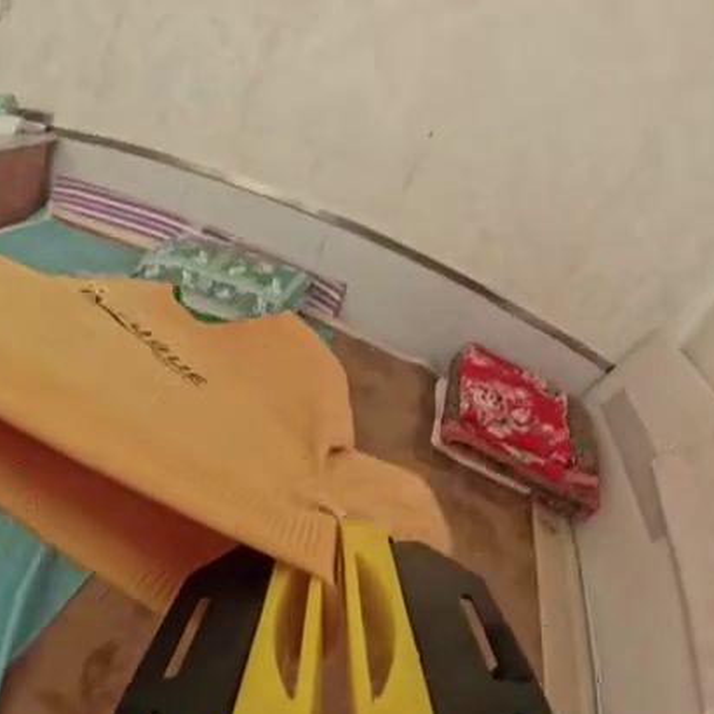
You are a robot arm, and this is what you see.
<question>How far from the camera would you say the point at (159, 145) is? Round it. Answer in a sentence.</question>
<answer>The photo places the point at (159, 145) at a depth of 173cm.</answer>
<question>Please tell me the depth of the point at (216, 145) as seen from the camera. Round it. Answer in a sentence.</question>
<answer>Looking through the camera, the point at (216, 145) is about 171cm away.</answer>
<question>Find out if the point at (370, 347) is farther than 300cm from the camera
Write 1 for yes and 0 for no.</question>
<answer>0</answer>
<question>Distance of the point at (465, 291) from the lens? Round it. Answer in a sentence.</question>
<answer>The camera is separated from the point at (465, 291) by 174cm.</answer>
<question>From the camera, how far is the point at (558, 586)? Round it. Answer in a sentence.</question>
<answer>The estimated depth of the point at (558, 586) from the camera is 108cm.</answer>
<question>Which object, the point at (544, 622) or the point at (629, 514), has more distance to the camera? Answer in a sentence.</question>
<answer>Of the point at (544, 622) and the point at (629, 514), the one farther from the camera is the point at (629, 514).</answer>
